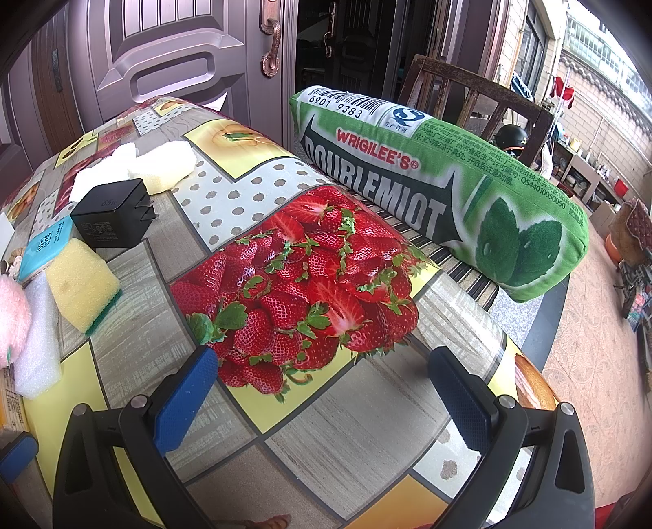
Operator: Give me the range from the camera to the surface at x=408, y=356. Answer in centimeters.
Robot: Around 11.1 cm.
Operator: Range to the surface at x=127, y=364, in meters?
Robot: Somewhere near 0.092 m.
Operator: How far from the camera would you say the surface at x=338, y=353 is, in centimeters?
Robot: 11.0 cm, roughly.
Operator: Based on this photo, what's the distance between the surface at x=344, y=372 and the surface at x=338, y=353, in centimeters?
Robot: About 0.9 cm.
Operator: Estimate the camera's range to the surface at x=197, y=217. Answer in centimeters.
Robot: Somewhere near 15.7 cm.
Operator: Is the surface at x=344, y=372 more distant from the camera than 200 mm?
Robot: no
